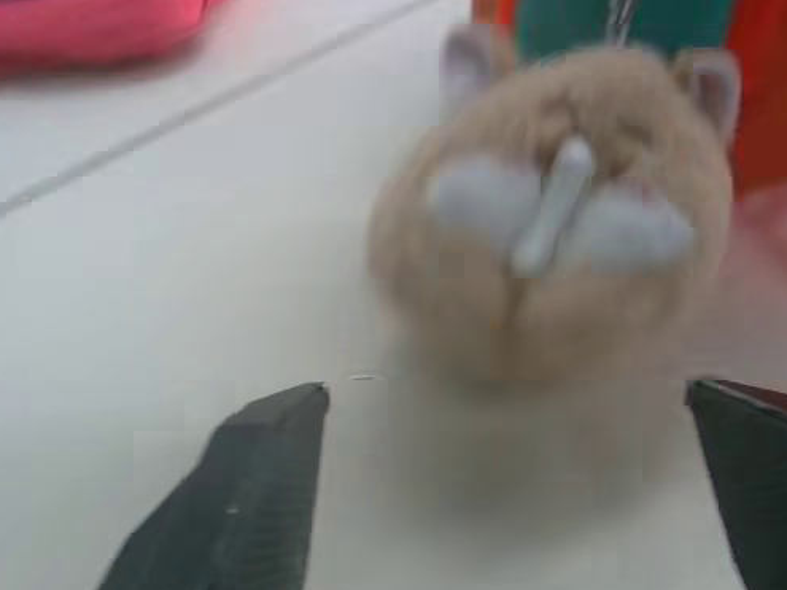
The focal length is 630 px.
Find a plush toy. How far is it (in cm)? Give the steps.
Position in the image: (550, 234)
Edges: (386, 190), (729, 227)
Apparent size = sqrt((729 - 386)**2 + (227 - 190)**2) = 345 px
Real size ~ 7.0 cm
Depth = focal length * real size / apparent size = 630 * 7.0 / 345 = 12.8 cm
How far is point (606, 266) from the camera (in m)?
0.11
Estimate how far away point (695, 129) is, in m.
0.12
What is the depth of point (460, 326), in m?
0.13
